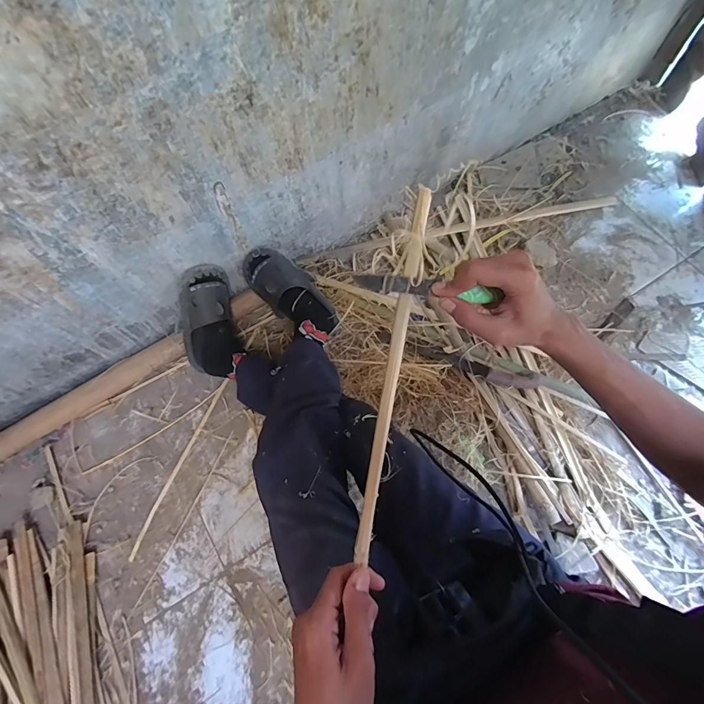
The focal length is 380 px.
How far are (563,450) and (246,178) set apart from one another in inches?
38.09

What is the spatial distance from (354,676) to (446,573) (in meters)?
0.221

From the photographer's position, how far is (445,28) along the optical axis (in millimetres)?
781

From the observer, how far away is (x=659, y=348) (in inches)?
41.69

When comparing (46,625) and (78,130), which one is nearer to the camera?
(78,130)

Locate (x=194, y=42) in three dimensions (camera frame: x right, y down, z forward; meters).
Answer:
(-0.231, -0.451, 0.557)

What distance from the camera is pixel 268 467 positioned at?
578 millimetres

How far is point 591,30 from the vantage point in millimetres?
1061

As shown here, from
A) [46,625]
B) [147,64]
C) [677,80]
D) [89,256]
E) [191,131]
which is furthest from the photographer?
[677,80]

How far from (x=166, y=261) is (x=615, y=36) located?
1441 mm

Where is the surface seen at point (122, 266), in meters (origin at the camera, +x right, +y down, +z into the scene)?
(-0.483, -0.181, 0.804)

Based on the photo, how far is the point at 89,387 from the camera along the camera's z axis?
104.8 centimetres

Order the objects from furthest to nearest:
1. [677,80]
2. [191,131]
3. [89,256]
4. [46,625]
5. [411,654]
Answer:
[677,80]
[46,625]
[89,256]
[191,131]
[411,654]

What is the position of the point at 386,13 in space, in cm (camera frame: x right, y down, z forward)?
(6.2, -60.4, 68.2)

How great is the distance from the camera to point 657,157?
1320 mm

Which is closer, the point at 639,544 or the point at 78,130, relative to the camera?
the point at 78,130

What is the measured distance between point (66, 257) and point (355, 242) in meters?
0.748

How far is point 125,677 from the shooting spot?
2.802 feet

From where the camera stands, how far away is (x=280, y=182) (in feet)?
2.812

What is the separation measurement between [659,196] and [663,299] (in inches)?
15.31

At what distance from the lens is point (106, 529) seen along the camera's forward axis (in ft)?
3.097

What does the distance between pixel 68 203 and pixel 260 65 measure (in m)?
0.397

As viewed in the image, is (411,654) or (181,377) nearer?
(411,654)
